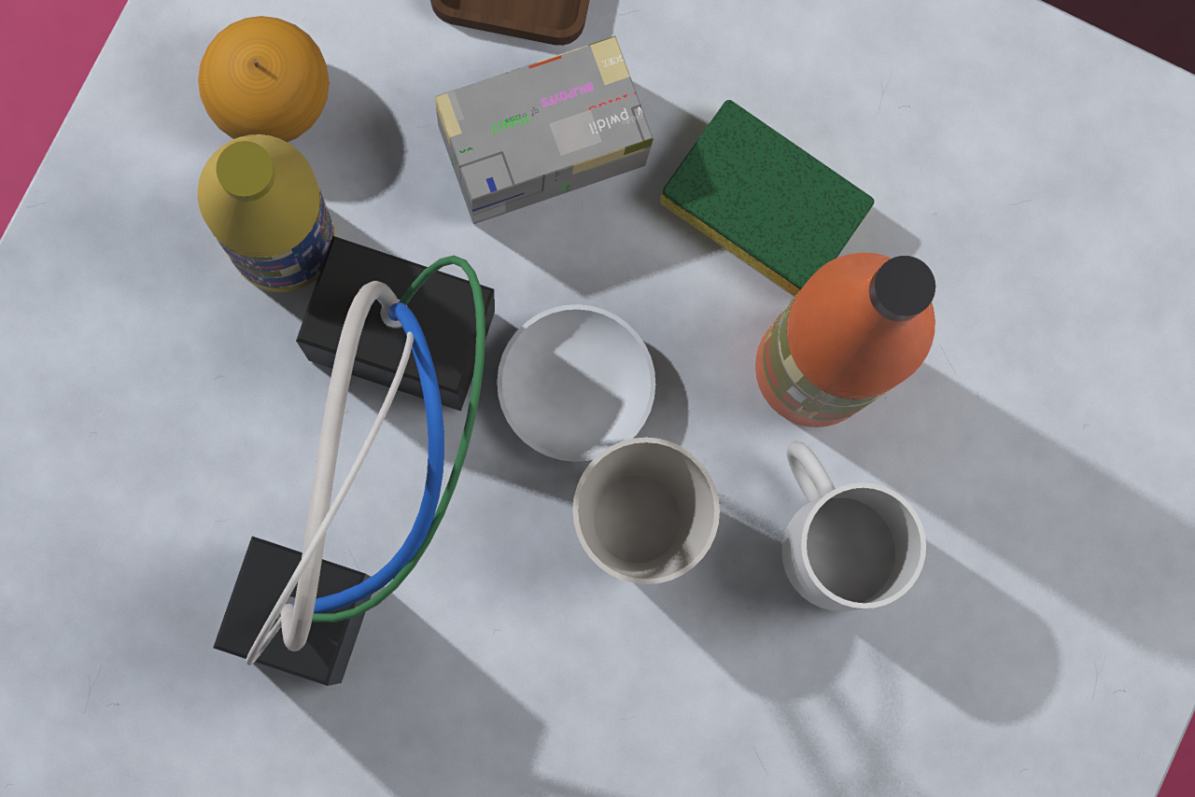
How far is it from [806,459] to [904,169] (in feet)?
0.72

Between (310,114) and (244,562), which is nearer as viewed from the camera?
(244,562)

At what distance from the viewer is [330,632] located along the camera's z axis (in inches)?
47.54

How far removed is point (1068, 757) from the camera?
1330 mm

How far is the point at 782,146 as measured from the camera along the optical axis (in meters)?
1.33

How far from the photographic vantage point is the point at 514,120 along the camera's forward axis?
1.29 m

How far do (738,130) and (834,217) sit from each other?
80mm

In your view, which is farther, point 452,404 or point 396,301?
point 452,404

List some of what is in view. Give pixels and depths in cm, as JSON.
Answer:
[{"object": "sponge", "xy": [765, 198], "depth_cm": 132.9}, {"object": "box", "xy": [543, 130], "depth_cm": 128.6}]

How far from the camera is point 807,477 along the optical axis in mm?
1316

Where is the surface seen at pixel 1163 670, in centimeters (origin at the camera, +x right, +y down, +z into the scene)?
(35.1, 16.9, 133.9)

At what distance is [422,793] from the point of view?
1.31m

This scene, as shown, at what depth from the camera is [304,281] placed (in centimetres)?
132.6

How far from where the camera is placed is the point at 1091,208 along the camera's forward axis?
137.1 centimetres

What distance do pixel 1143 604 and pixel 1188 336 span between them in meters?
0.17

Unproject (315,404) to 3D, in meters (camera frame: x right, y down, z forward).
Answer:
(-0.174, 0.004, 1.334)

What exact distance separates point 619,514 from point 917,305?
33.4 centimetres
